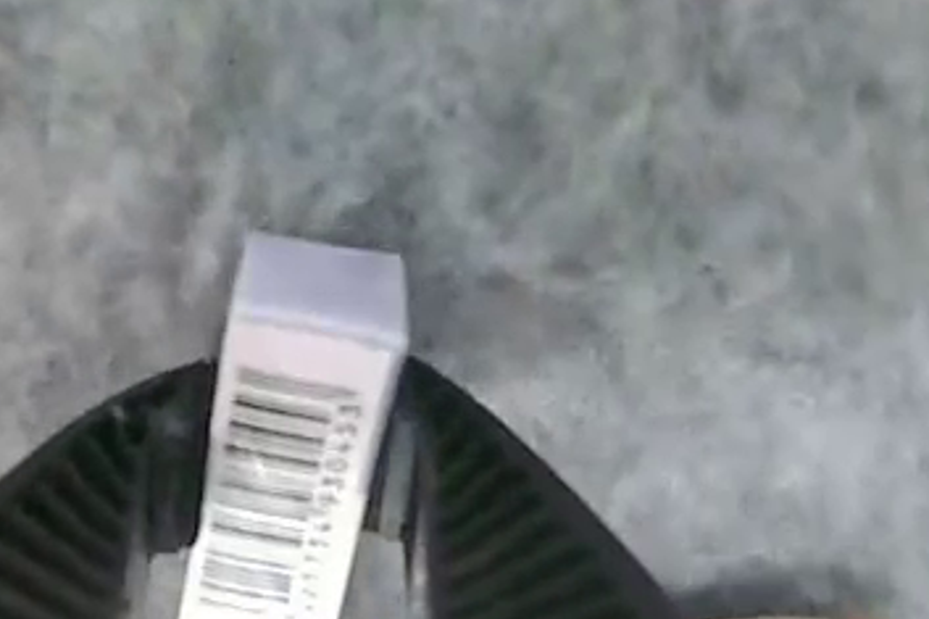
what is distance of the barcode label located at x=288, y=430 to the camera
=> 11 cm
